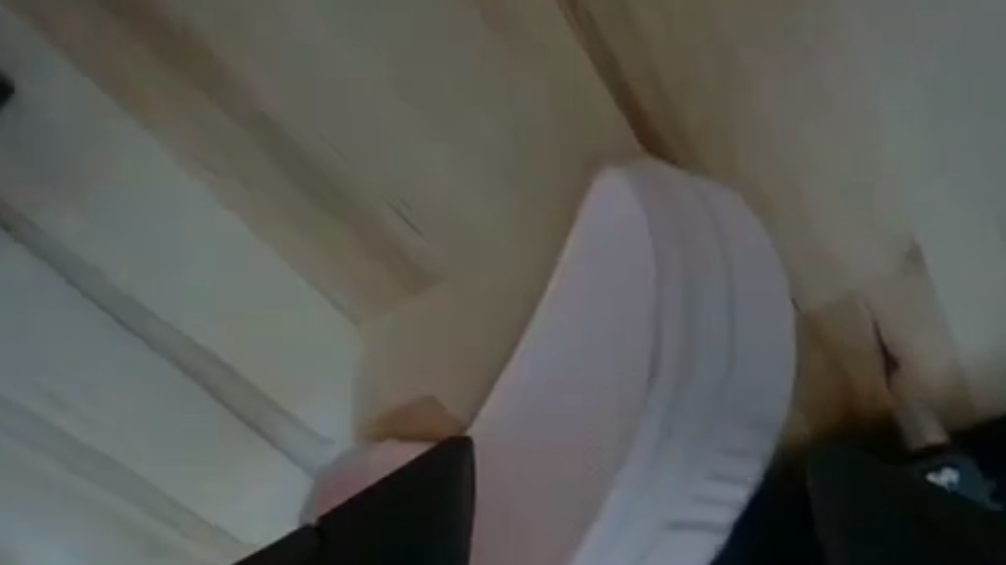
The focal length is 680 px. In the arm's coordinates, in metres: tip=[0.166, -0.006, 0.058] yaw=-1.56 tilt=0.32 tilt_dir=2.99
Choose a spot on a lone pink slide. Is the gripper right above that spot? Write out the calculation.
Lone pink slide: pixel (644, 397)
Where the gripper would land: (647, 476)
Offset right in the picture: about -0.001 m
Offset up in the picture: about 0.017 m
Picture right, in the arm's axes = (cos(yaw), sin(yaw)) = (cos(-1.56), sin(-1.56)) = (0.011, -1.000)
Picture up, in the arm's axes = (-sin(yaw), cos(yaw)) = (1.000, 0.011)
Move = offset right * picture right + offset up * picture up = -0.001 * (0.011, -1.000) + 0.017 * (1.000, 0.011) = (0.017, 0.001) m
Target = tip + move = (0.166, -0.006) + (0.017, 0.001) = (0.183, -0.005) m
Length of the move = sqrt(0.017^2 + 0.001^2) = 0.017 m
Lined up (within 0.02 m)? 0.017 < 0.02, so yes
